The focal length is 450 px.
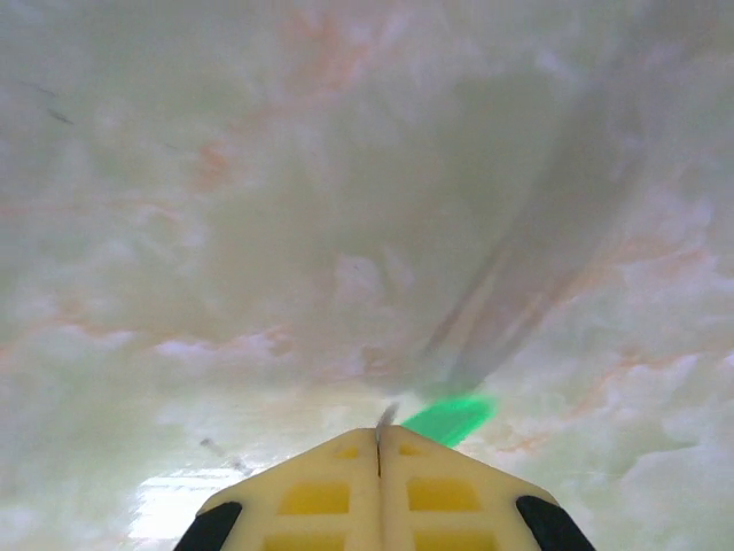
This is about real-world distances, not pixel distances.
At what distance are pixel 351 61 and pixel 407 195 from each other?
0.04 m

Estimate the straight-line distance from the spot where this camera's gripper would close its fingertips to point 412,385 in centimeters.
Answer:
4.7

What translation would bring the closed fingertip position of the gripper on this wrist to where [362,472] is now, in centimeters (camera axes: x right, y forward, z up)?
(-0.3, -2.1, 0.5)

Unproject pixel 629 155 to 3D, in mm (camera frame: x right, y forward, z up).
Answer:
(80, 137, 37)

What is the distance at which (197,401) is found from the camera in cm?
13.9

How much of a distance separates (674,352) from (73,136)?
19.9 centimetres

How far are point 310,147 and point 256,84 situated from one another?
2.5 centimetres

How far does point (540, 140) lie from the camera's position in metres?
0.14

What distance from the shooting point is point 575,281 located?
13.8 cm

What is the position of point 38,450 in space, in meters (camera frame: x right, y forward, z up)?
(-0.105, 0.140, -0.055)

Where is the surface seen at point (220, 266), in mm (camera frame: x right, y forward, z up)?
(-46, 138, 3)

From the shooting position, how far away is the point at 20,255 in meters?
0.14

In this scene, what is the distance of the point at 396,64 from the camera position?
136 mm

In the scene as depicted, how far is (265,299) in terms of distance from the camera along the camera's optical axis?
13.8 cm

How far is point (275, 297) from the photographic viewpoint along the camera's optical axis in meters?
0.14

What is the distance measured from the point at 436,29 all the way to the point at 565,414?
126 mm

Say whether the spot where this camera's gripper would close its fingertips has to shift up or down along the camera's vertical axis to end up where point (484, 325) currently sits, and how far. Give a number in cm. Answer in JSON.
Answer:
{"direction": "up", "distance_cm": 2.1}

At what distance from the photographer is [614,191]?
137mm

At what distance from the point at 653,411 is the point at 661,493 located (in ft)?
0.09

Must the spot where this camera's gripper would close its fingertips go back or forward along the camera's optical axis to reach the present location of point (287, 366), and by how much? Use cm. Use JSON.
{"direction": "forward", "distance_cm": 4.6}

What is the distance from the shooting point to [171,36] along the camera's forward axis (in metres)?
0.14

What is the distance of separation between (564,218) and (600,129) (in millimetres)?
30
